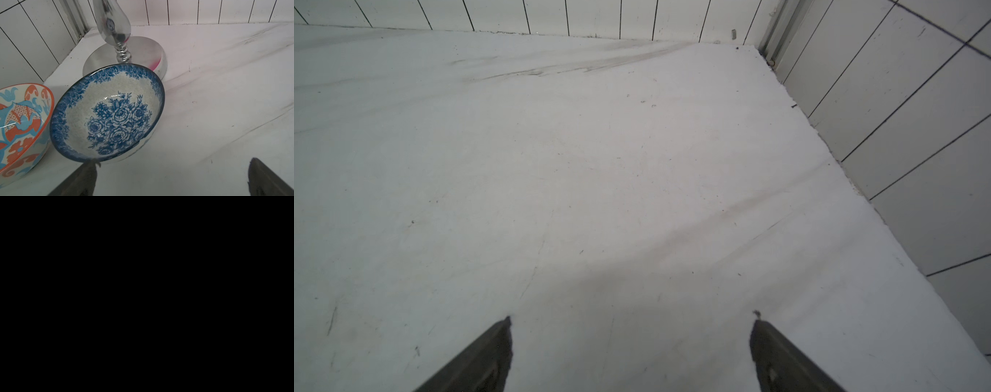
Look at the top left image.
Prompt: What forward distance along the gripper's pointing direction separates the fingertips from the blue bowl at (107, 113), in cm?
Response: 10.1 cm

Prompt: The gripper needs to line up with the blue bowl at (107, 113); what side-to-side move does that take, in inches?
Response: left 2.9 in

